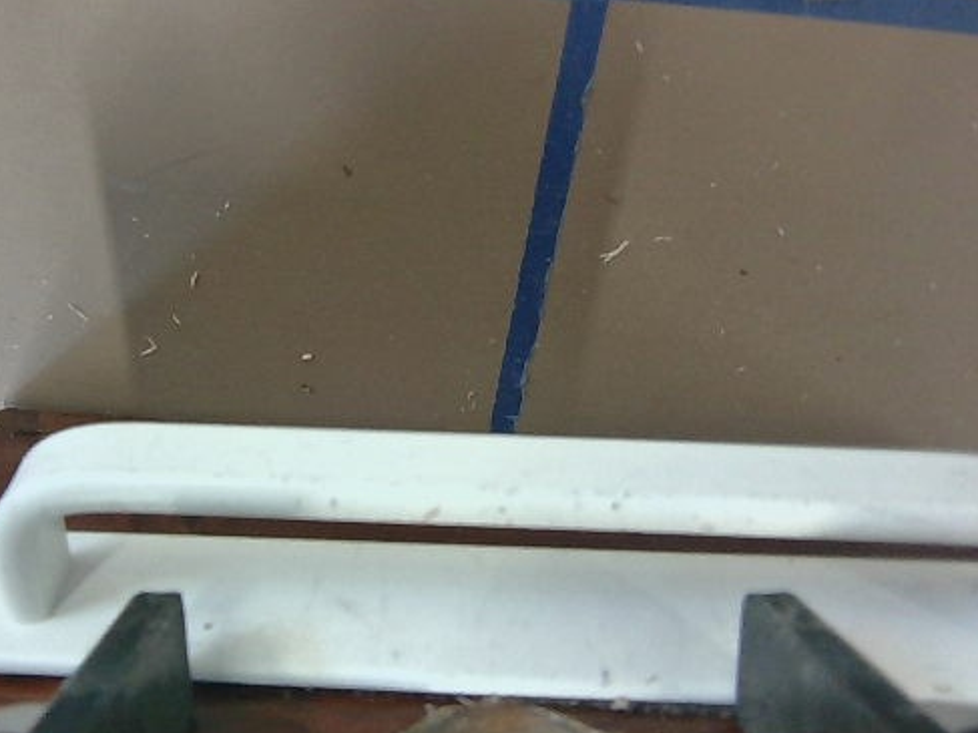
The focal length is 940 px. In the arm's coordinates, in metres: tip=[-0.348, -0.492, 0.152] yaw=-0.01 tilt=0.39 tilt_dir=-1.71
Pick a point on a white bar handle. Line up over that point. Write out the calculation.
White bar handle: pixel (495, 484)
Spot straight below the gripper: (462, 206)
Gap right in the picture ~ 0.006 m
Gap up in the picture ~ 0.024 m (measured in the arm's xy plane; from this camera angle, the point appears below the landing spot)
Picture right, in the arm's axes = (cos(yaw), sin(yaw)) = (cos(-0.01), sin(-0.01)) = (1.000, -0.010)
Picture up, in the arm's axes = (-sin(yaw), cos(yaw)) = (0.010, 1.000)
Move = gap right * picture right + gap up * picture up = 0.006 * (1.000, -0.010) + 0.024 * (0.010, 1.000) = (0.006, 0.024) m
Target = tip + move = (-0.348, -0.492) + (0.006, 0.024) = (-0.342, -0.468) m
Distance to move = sqrt(0.006**2 + 0.024**2) = 0.025 m
Already lined up (within 0.02 m)? 0.025 >= 0.02, so no
